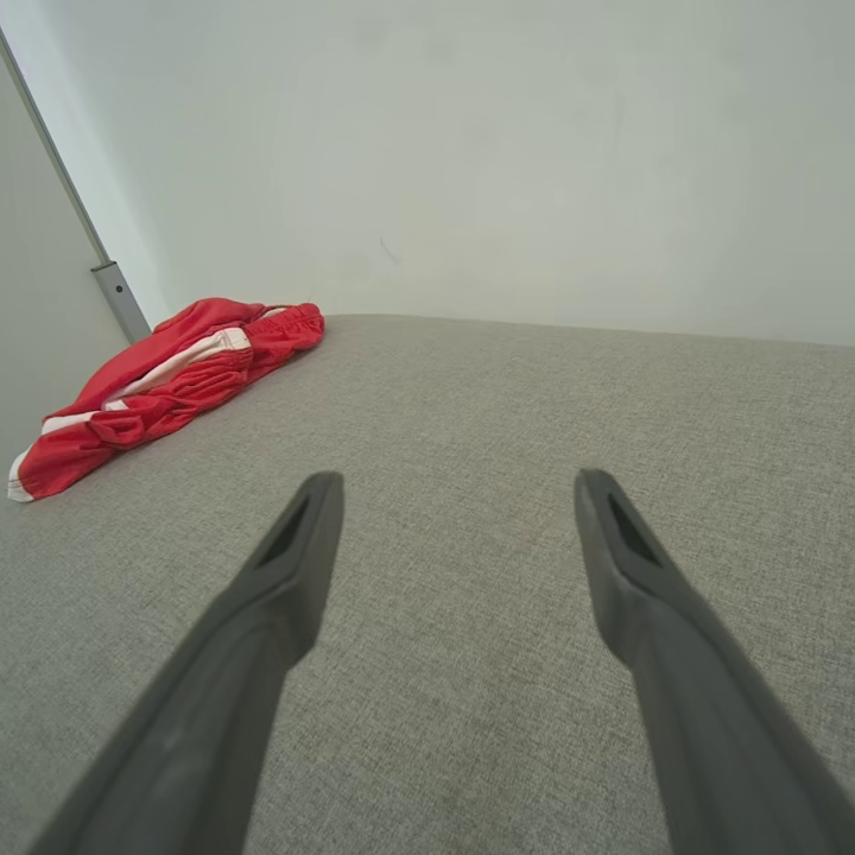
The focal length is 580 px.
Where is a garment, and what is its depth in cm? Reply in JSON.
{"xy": [163, 387], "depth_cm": 40.8}
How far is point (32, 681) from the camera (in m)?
0.24
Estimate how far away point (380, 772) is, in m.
0.17
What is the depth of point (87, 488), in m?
0.36
